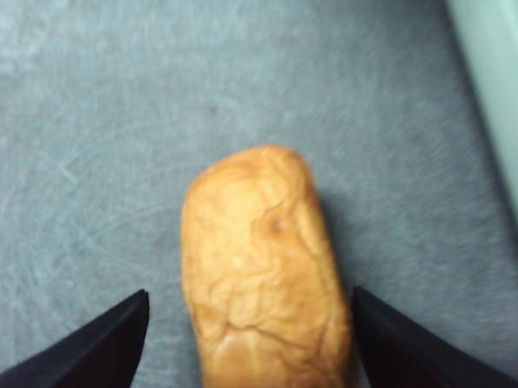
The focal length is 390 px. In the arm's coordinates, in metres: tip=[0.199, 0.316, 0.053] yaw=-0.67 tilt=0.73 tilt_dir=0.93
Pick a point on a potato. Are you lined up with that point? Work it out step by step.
Potato: pixel (265, 288)
Spot straight below the gripper: (253, 301)
Offset right in the picture: about 0.004 m
Offset up in the picture: about 0.000 m
Picture right, in the arm's axes = (cos(yaw), sin(yaw)) = (cos(-0.67), sin(-0.67)) = (0.784, -0.621)
Picture up, in the arm's axes = (-sin(yaw), cos(yaw)) = (0.621, 0.784)
Move = offset right * picture right + offset up * picture up = 0.004 * (0.784, -0.621) + 0.000 * (0.621, 0.784) = (0.003, -0.002) m
New position = tip + move = (0.199, 0.316) + (0.003, -0.002) = (0.202, 0.314) m
Length of the move = sqrt(0.003^2 + (-0.002)^2) = 0.004 m
Lined up (within 0.02 m)? 0.004 < 0.02, so yes
